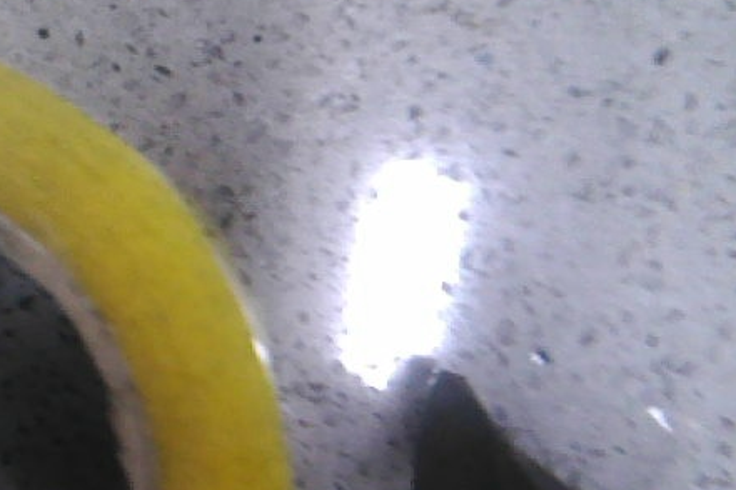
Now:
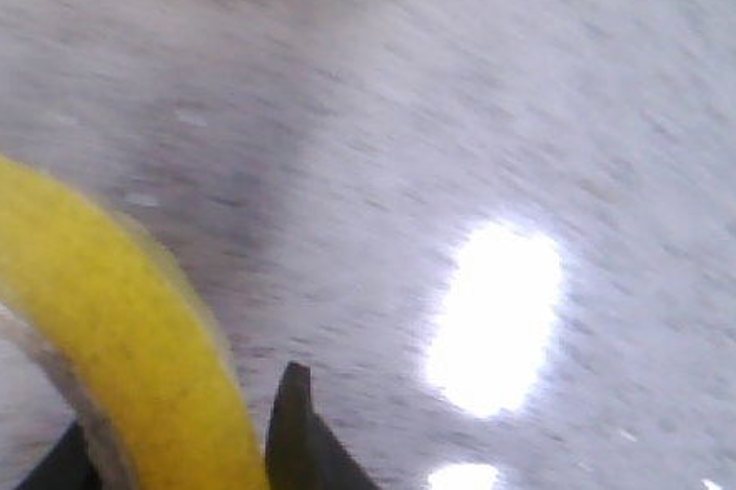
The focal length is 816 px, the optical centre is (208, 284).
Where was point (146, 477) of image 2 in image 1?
moved
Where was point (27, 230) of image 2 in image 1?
moved
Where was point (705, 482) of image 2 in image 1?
[648, 410]
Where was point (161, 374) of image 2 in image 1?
moved
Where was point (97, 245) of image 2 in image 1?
moved
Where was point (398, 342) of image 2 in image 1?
hidden
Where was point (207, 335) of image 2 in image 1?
moved
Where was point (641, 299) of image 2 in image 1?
[532, 162]
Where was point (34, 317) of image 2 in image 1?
moved
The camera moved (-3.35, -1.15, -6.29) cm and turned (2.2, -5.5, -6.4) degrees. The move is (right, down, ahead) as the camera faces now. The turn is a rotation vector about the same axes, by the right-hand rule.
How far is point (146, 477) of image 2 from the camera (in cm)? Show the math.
Match in image 1: it moved, so can't triangulate
Depth by eye ~ 9.5 cm
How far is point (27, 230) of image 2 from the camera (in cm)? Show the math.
Match in image 1: it moved, so can't triangulate
Depth by eye ~ 9.3 cm
